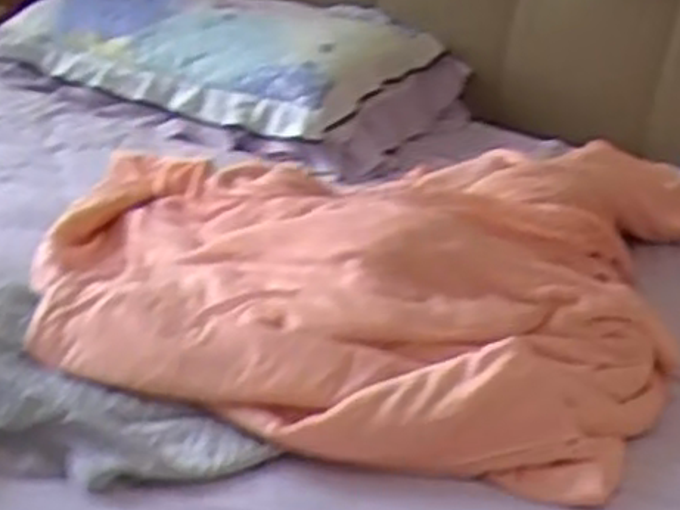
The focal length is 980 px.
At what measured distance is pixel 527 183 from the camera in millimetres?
1237

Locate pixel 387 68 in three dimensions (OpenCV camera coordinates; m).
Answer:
(0.091, -0.360, 1.891)

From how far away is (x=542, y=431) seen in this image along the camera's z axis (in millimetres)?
903

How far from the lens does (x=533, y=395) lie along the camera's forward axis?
0.911 m

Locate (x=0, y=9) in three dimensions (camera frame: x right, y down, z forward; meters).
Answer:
(-0.901, -0.652, 2.532)

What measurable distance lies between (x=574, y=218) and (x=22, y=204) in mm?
730

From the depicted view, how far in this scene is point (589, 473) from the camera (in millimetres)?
900

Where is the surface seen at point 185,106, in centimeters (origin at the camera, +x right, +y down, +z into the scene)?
(-27.5, -26.3, 172.3)

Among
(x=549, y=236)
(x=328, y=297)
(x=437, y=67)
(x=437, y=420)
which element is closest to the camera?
(x=437, y=420)

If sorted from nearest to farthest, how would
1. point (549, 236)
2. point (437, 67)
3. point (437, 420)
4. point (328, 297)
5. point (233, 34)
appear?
point (437, 420), point (328, 297), point (549, 236), point (233, 34), point (437, 67)

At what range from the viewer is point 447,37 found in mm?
2066

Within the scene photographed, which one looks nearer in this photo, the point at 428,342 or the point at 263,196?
the point at 428,342

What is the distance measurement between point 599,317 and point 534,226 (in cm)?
15.6

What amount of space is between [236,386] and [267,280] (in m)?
0.172

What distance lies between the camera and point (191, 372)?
87.2 cm

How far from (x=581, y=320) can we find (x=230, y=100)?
33.45 inches

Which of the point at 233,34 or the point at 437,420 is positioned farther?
the point at 233,34

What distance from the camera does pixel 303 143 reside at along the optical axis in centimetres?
162.8

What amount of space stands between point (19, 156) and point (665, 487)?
3.403ft

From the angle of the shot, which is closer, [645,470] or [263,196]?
[645,470]

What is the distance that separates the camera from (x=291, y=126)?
1.630 metres

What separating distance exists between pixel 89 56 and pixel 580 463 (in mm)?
1203

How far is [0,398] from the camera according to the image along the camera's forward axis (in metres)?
0.831
